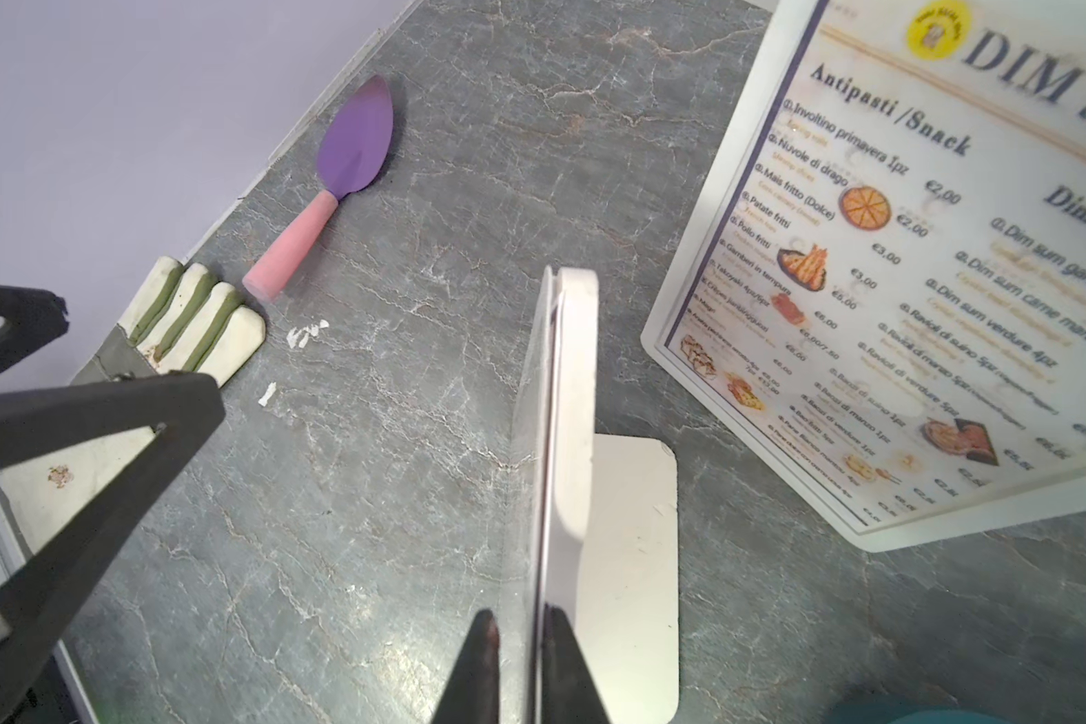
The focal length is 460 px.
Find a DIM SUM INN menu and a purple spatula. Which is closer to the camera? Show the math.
DIM SUM INN menu: at (912, 314), depth: about 16.3 cm
Purple spatula: at (352, 153), depth: about 40.6 cm
Comparison: 16.3 < 40.6
Closer: DIM SUM INN menu
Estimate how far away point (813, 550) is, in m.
0.262
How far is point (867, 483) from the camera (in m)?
0.223
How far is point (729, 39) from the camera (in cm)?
36.0
